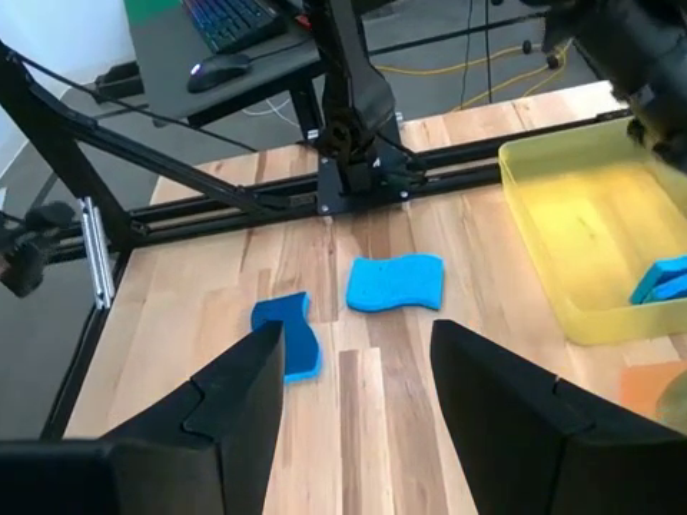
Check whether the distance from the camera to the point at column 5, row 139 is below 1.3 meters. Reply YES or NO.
NO
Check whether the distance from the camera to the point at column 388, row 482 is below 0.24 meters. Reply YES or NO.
NO
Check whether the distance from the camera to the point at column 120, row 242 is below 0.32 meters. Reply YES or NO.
NO
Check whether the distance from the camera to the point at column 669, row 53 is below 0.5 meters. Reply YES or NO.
YES
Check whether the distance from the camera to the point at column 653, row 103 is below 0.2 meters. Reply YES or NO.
NO
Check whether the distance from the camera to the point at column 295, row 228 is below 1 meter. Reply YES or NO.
YES
